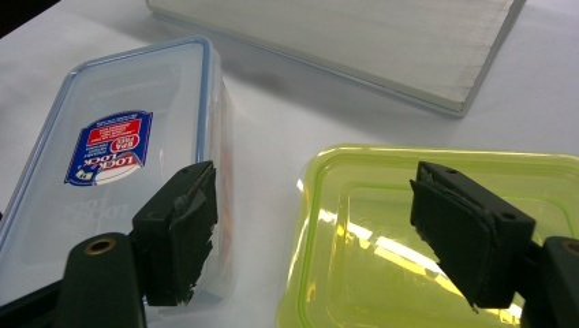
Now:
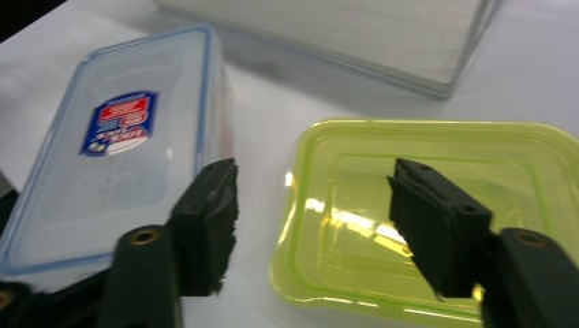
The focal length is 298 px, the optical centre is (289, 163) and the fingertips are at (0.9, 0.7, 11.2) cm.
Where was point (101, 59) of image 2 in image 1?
[91, 72]
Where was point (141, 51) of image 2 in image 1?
[134, 64]
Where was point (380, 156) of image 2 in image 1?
[396, 186]
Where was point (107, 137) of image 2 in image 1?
[95, 163]
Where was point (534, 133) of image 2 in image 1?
[566, 166]
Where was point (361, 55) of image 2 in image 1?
[369, 70]
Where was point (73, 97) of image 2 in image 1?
[58, 117]
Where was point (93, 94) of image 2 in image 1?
[81, 113]
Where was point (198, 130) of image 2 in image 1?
[196, 158]
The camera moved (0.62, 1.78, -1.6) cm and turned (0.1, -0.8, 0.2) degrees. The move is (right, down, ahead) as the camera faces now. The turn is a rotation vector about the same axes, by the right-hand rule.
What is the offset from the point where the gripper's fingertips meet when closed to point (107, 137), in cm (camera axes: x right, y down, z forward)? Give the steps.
Match in image 1: (95, 163)
Lens distortion: small
With the camera's turn undone = (95, 163) rotated by (-0.1, 0.8, -0.2) degrees = (101, 164)
Disparity in y = 164 - 137 = 27 px
Pixels from centre = 164 - 163 = 1 px
Depth = (focal length * move down - pixels from centre * move ahead) / disparity = (298 * 1.78 - 1 * (-1.6)) / 27 = (530.44 - (-1.6)) / 27 = 532.04 / 27 = 19.7 cm
Right of the camera = (x - centre x) * depth / focal length = (107 - 289) * 19.7 / 298 = -12.0 cm
Down from the camera = (y - centre y) * depth / focal length = (137 - 163) * 19.7 / 298 = -1.7 cm
From the fingertips = (right, down, depth) - fingertips = (-12.0, -1.7, 19.7) - (0.9, 0.7, 11.2) = (-12.9, -2.4, 8.5) cm
Would closing now pinch that exact spot? no
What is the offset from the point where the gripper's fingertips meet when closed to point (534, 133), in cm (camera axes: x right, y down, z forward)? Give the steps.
Match in image 1: (566, 166)
Lens distortion: small
With the camera's turn undone = (566, 166) rotated by (-0.1, 0.8, -0.2) degrees = (574, 166)
Disparity in x = 574 - 534 = 40 px
Pixels from centre = 574 - 289 = 285 px
Depth = (focal length * move right - pixels from centre * move ahead) / disparity = (298 * 0.62 - 285 * (-1.6)) / 40 = (184.76 - (-456)) / 40 = 640.76 / 40 = 16.0 cm
Right of the camera ~ 13.3 cm
Down from the camera ~ -1.7 cm
From the fingertips = (right, down, depth) - fingertips = (13.3, -1.7, 16.0) - (0.9, 0.7, 11.2) = (12.4, -2.4, 4.8) cm
Would closing now pinch that exact spot? no
